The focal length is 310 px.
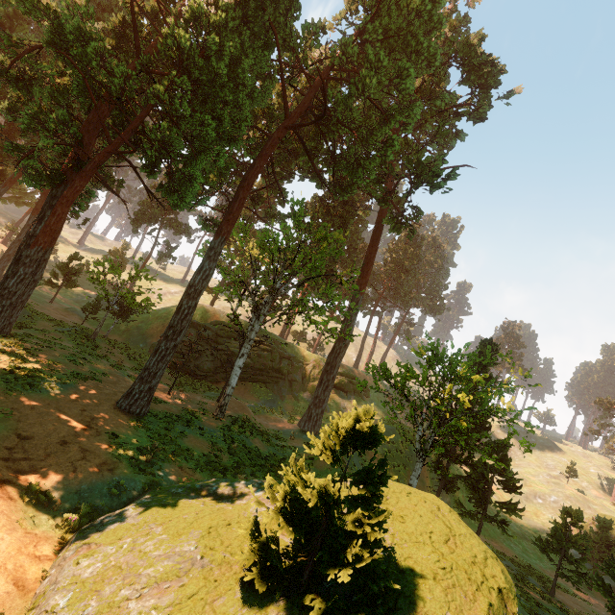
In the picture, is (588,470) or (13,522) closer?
(13,522)

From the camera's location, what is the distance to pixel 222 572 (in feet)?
20.6

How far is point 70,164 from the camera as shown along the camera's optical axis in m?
14.6

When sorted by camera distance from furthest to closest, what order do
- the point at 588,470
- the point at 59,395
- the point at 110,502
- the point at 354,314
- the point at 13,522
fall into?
the point at 588,470 → the point at 354,314 → the point at 59,395 → the point at 110,502 → the point at 13,522

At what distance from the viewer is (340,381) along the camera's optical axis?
41875 mm

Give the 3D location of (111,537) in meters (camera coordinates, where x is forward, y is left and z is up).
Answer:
(7.37, 4.69, -5.52)

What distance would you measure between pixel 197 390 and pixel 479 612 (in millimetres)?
26087

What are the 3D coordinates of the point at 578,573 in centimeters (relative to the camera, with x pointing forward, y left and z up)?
(2162, -1902, -1869)

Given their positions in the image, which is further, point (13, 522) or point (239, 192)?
point (239, 192)

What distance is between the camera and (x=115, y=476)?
35.1 feet

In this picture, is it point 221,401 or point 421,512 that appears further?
point 221,401

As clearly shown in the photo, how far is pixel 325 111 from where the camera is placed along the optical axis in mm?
18188

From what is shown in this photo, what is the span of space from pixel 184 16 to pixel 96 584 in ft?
64.8

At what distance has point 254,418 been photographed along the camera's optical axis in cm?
2659

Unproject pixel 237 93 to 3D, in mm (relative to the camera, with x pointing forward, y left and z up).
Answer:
(15703, 3558, 10919)

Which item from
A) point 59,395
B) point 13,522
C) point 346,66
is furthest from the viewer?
point 346,66

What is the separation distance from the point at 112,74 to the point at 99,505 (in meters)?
17.9

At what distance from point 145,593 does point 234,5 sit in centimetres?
2400

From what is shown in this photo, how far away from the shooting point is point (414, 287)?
6550cm

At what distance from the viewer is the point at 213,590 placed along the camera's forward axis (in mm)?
5832

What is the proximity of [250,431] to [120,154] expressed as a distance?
18.0 meters

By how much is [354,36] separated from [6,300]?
82.9ft

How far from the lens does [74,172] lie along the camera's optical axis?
15.2 m
